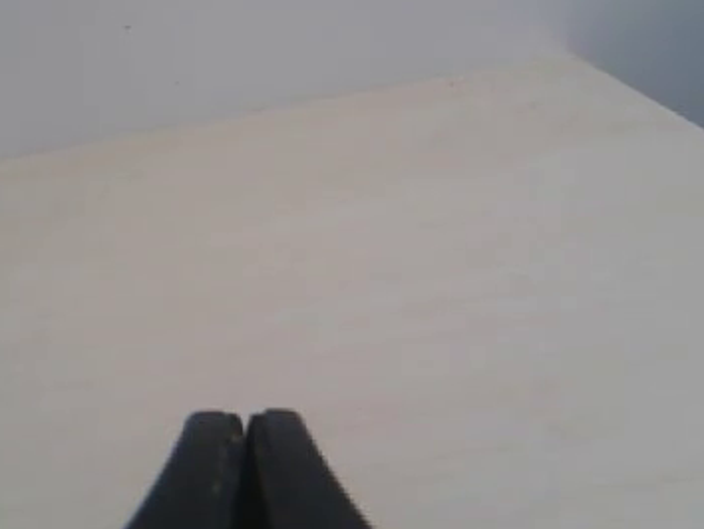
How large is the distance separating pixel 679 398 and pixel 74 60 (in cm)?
42.0

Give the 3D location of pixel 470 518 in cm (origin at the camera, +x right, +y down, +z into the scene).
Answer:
(4.3, 9.3, 37.8)

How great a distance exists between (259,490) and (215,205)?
49.7cm

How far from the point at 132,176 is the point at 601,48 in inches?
14.69

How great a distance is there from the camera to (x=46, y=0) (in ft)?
1.973

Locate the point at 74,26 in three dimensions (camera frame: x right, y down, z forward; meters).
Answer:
(-0.180, -0.155, 0.617)

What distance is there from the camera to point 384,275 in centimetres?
51.6

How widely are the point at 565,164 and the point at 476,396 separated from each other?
231 millimetres

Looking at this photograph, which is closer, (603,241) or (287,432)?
(287,432)

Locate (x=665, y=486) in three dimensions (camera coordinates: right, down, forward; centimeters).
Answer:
(11.6, 8.3, 39.3)

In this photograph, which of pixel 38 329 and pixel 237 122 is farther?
pixel 237 122

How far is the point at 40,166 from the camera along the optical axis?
641 mm

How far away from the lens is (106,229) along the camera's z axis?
1.850 feet

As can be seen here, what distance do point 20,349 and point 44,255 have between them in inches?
3.46

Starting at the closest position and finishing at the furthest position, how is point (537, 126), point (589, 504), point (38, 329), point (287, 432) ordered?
point (287, 432) < point (589, 504) < point (38, 329) < point (537, 126)

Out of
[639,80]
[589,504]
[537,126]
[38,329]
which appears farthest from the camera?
[639,80]

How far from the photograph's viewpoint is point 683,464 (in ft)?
1.318

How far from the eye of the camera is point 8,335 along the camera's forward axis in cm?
47.8

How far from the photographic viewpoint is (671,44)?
0.780 meters

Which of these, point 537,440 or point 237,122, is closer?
point 537,440

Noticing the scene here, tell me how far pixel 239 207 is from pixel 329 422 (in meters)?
0.198

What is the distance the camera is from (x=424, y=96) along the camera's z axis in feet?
2.346

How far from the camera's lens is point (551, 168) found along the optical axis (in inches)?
24.26
